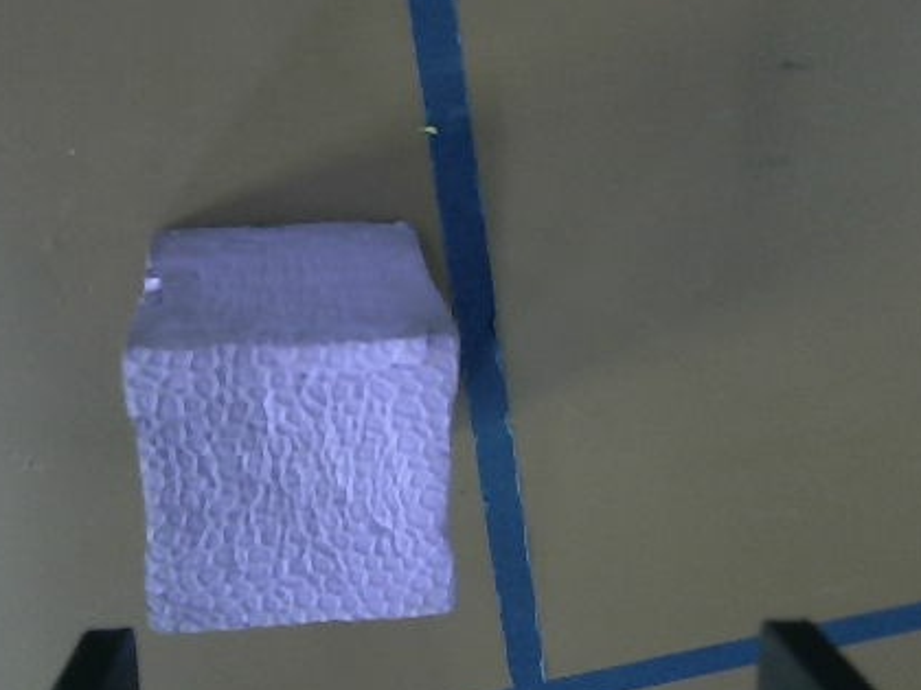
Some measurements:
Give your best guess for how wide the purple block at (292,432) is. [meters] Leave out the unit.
0.055
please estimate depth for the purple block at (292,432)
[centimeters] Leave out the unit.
17.7
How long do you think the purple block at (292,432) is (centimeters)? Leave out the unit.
8.3
